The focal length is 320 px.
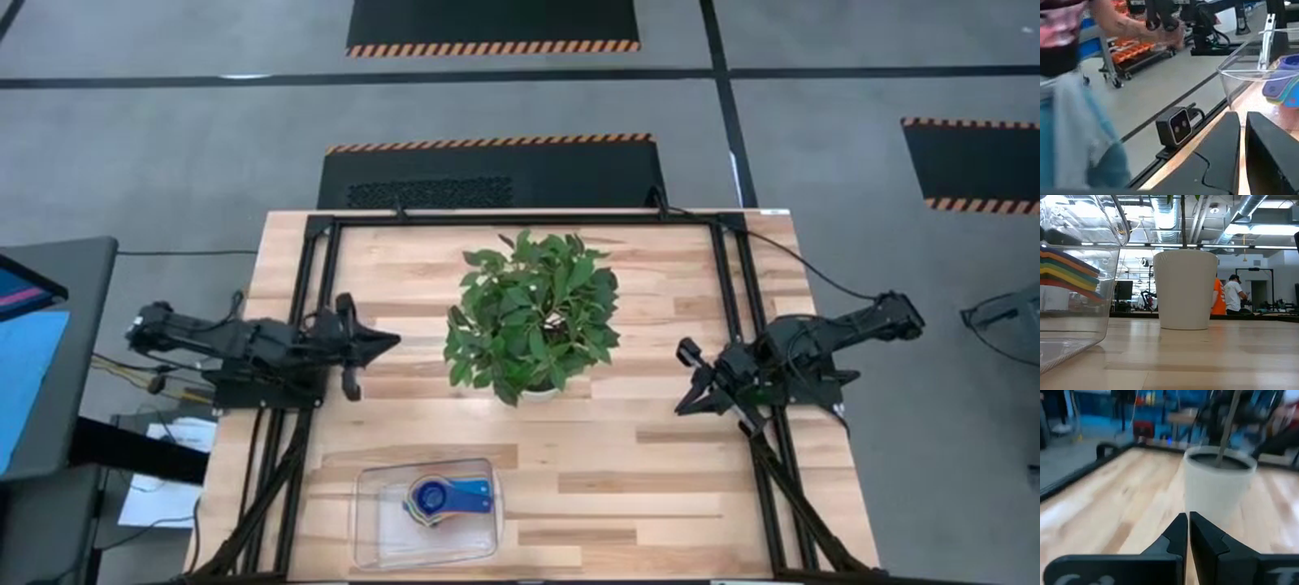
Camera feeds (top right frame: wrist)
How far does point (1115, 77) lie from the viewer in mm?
3502

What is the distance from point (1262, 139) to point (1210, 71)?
3.139 meters

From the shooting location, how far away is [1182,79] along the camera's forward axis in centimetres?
315.0

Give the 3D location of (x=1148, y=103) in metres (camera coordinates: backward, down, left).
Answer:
(-2.769, 0.049, 0.165)

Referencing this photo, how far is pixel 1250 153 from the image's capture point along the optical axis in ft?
0.313

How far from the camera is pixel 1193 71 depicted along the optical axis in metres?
3.310

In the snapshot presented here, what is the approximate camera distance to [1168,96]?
282.2 cm

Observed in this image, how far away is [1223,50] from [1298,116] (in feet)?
1.518

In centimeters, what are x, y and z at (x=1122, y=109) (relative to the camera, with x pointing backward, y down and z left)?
(-280.0, 9.8, 38.0)

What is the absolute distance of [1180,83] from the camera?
3064mm

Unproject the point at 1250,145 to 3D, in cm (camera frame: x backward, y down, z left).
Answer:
(-9.5, 1.4, -2.4)

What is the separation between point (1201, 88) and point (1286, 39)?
6.876ft

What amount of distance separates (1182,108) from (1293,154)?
0.415 m

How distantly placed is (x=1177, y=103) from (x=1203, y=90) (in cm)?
27.3

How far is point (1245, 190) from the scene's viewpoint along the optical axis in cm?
36.4

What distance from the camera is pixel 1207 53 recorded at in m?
0.918

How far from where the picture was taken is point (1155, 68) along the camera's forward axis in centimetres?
371.8

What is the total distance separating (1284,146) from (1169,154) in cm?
40.3
